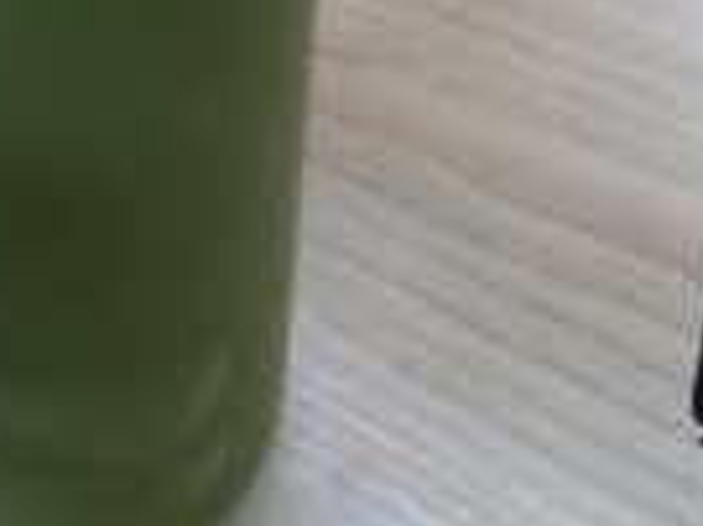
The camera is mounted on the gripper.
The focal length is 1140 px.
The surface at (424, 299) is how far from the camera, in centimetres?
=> ~21 centimetres.
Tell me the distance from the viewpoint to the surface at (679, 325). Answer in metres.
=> ~0.21 metres.
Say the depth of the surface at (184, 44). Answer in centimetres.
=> ~9 centimetres.
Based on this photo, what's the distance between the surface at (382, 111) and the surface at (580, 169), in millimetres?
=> ~39 millimetres.
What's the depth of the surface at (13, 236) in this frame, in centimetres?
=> ~10 centimetres.
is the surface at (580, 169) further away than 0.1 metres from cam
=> Yes.
